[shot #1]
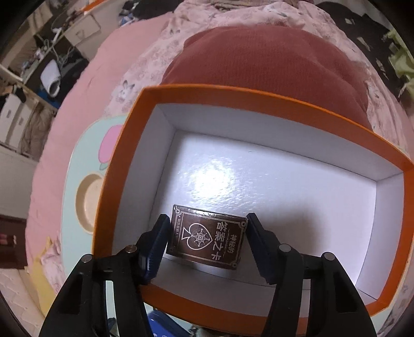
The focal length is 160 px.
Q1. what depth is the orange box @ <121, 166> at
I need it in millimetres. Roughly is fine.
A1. Seen from the camera, the orange box @ <121, 166> lies at a depth of 94 mm.

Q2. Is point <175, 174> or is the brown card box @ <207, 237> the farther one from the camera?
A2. As for point <175, 174> and the brown card box @ <207, 237>, the farther away is point <175, 174>.

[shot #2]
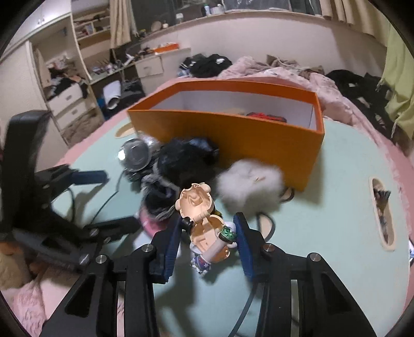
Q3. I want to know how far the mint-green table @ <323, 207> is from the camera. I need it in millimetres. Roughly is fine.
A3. The range from the camera to the mint-green table @ <323, 207> is 118 mm.

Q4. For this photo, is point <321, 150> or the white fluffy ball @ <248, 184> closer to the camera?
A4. From the camera's viewpoint, the closer of point <321, 150> and the white fluffy ball @ <248, 184> is the white fluffy ball @ <248, 184>.

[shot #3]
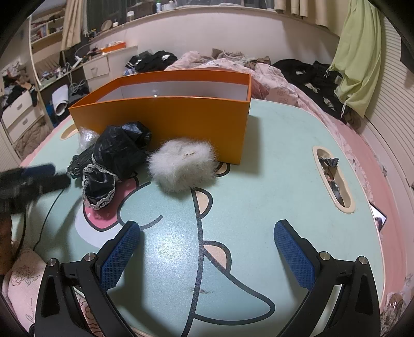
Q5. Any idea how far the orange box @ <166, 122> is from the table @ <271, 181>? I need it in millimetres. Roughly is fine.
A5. Going straight from the orange box @ <166, 122> to the table @ <271, 181> covers 110 mm.

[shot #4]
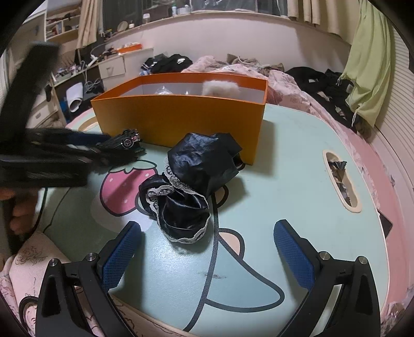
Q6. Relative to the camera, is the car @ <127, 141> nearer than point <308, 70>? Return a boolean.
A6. True

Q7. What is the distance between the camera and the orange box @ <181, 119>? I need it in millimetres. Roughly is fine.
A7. The depth of the orange box @ <181, 119> is 147 mm.

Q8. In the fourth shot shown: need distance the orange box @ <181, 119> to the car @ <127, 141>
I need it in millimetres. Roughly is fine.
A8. A straight line from the orange box @ <181, 119> to the car @ <127, 141> would be 65 mm long.

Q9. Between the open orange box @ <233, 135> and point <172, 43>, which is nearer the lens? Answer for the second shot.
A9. Between point <172, 43> and the open orange box @ <233, 135>, the one more in the foreground is the open orange box @ <233, 135>.

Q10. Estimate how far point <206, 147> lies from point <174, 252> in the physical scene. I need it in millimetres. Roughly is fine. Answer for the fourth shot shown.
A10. Between point <174, 252> and point <206, 147>, the distance is 77 mm.

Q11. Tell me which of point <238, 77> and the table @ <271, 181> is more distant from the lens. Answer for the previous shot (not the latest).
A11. For point <238, 77> versus the table @ <271, 181>, the deeper object is point <238, 77>.

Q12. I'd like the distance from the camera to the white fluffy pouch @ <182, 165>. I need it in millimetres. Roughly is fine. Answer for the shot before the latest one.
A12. The white fluffy pouch @ <182, 165> lies at roughly 120 mm from the camera.

